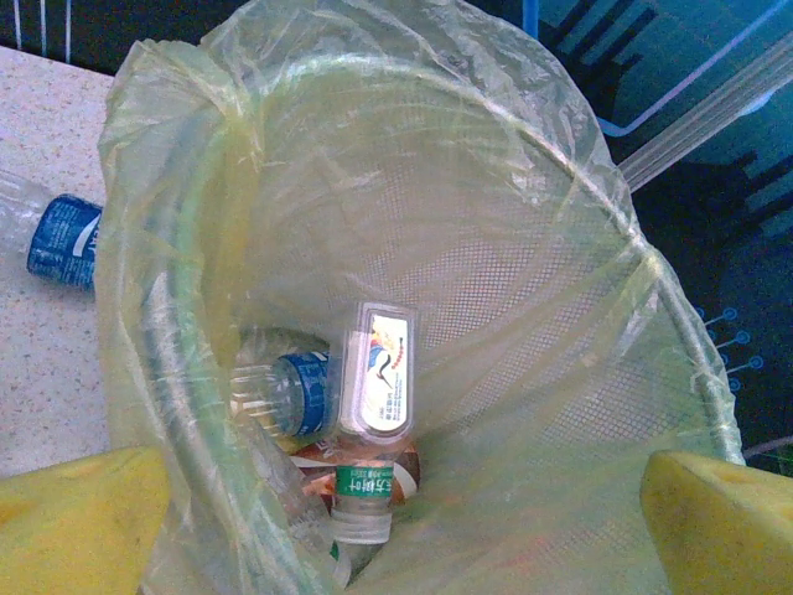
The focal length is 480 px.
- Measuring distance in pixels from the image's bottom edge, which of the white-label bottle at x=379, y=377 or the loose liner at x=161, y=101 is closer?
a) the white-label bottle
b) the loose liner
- a
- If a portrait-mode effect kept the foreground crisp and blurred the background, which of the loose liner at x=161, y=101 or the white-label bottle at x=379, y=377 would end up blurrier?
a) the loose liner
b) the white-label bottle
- b
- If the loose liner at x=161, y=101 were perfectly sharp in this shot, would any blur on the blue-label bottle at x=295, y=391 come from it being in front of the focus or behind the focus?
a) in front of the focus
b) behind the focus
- b
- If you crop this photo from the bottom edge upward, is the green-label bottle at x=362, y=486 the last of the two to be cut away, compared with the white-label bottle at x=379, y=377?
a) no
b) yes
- a
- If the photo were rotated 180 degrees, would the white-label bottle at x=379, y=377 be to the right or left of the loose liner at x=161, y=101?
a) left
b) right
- a
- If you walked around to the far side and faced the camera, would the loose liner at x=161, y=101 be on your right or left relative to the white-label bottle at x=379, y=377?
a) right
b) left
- a
